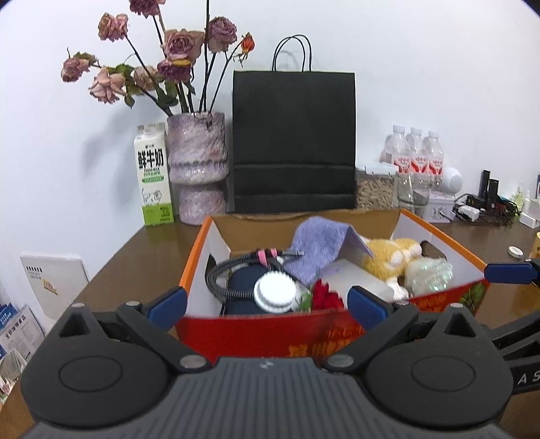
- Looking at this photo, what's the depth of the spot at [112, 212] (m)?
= 0.642
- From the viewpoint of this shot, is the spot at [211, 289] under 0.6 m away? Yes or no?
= Yes.
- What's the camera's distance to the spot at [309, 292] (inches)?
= 10.1
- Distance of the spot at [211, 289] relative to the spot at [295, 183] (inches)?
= 12.7
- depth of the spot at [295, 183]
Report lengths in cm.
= 51.6
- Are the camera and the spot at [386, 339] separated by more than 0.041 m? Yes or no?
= Yes.
